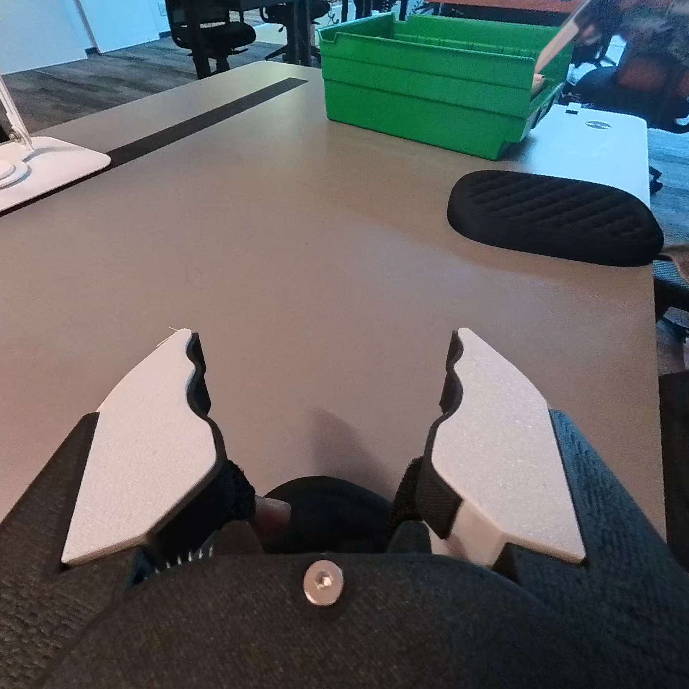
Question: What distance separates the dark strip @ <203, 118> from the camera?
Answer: 518 mm

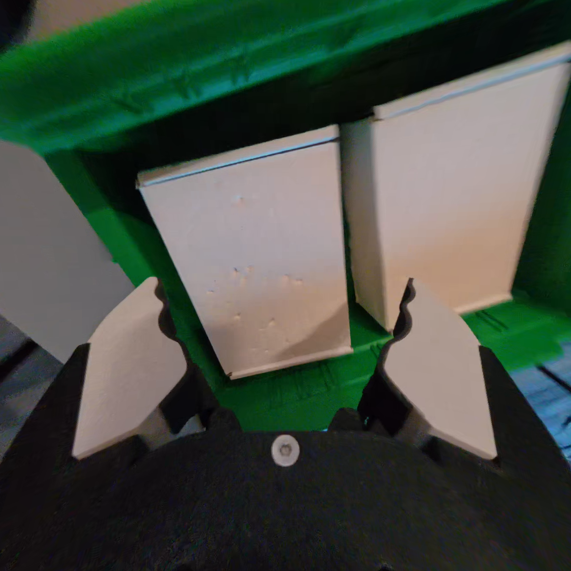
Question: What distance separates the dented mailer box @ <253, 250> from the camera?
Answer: 148 mm

